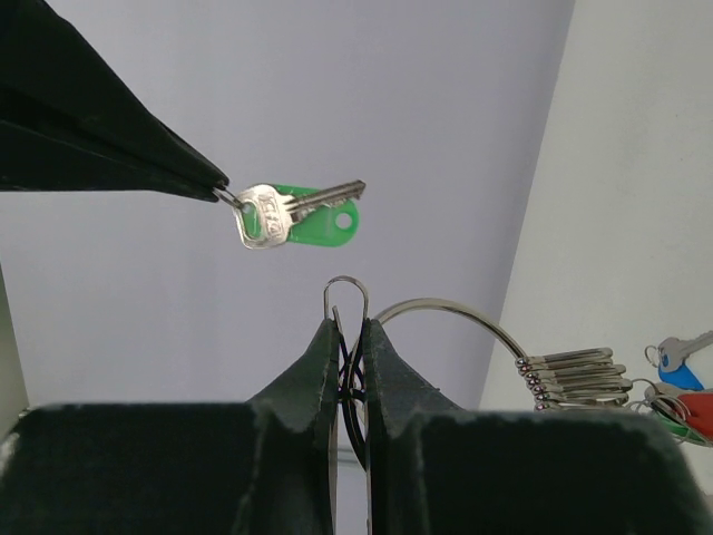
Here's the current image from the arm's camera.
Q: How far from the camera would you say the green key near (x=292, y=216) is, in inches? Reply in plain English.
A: The green key near (x=292, y=216) sits 6.2 in from the camera.
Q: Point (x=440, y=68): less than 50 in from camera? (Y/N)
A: Y
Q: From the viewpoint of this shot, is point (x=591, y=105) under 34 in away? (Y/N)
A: Y
